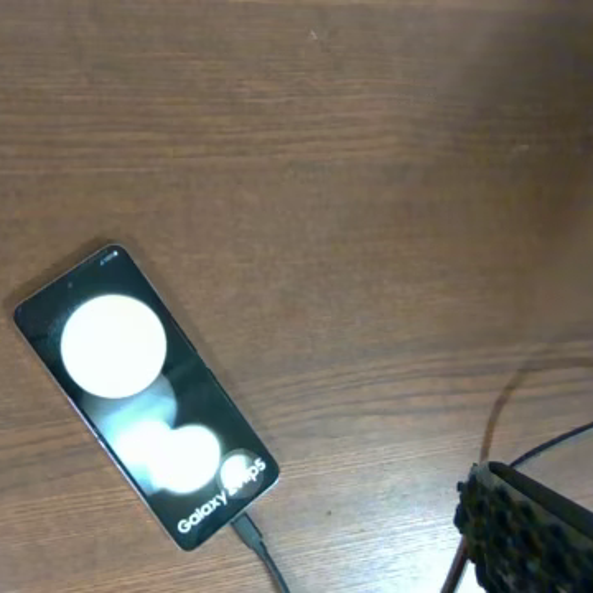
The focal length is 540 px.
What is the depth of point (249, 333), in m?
0.32
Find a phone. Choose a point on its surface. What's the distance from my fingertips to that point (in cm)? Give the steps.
Where the fingertips would meet: at (221, 486), depth ≈ 9.5 cm
Phone: at (129, 369), depth ≈ 29.2 cm
Forward = object depth − fingertip depth = 29.2 − 9.5 = 19.7 cm
Right of the fingertips ≈ -5.2 cm
Down from the fingertips ≈ 0.6 cm
Total distance = √(forward² + right² + down²) = √(19.7² + (-5.2)² + 0.6²) = 20.4 cm
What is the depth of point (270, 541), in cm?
30.8
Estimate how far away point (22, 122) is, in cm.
29.8
